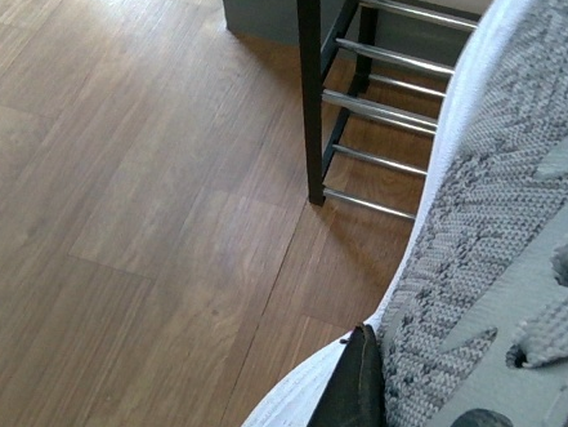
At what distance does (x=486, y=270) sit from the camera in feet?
0.253

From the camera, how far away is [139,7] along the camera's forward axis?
0.944 meters

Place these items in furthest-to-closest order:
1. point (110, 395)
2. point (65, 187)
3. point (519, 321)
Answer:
point (65, 187)
point (110, 395)
point (519, 321)

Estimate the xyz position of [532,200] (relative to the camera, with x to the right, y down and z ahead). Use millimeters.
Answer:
(40, -2, 78)

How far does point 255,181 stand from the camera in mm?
754

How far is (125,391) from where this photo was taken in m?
0.630

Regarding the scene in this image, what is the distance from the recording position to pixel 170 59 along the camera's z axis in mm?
878

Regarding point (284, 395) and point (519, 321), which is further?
point (284, 395)

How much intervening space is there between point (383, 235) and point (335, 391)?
629mm

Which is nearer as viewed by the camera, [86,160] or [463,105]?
[463,105]

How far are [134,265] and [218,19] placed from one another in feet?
1.511

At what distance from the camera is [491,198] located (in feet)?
0.282

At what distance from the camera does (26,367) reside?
2.148 feet

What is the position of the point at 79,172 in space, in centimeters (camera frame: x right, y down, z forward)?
(-30.0, -6.0, 78.9)

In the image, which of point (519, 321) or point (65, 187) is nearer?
point (519, 321)

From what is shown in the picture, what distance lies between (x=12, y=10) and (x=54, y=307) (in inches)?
23.16

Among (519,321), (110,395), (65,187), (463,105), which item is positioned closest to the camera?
(519,321)

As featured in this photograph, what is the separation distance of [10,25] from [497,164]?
3.465ft

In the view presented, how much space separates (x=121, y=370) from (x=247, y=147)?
35.4 cm

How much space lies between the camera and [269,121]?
800 mm

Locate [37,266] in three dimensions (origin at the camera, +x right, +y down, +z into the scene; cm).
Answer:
(-33.0, 7.2, 72.1)

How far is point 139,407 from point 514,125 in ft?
2.038

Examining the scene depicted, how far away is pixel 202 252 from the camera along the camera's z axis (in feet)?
2.333
